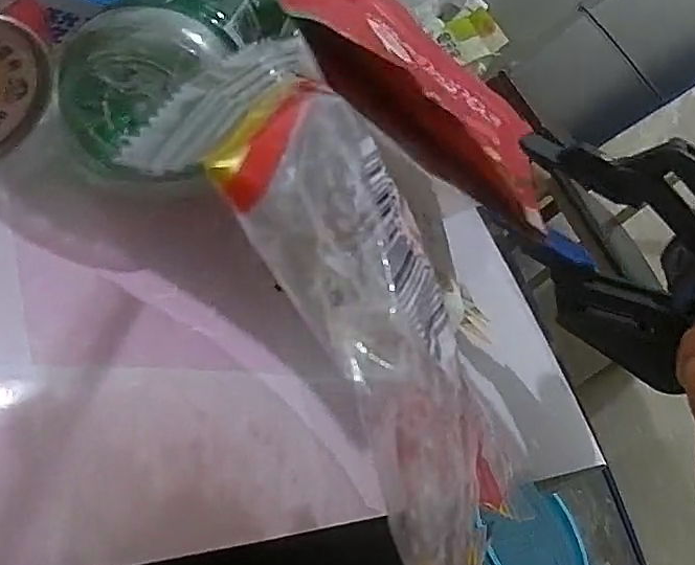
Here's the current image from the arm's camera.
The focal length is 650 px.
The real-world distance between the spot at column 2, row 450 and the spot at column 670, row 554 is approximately 1.58 metres.
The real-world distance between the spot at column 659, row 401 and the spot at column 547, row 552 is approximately 0.88 metres.
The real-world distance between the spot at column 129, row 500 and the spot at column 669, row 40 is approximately 2.23 metres.
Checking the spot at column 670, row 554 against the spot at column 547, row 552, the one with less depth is the spot at column 547, row 552.
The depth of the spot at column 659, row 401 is 1.51 metres.
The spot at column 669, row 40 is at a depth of 1.88 metres.
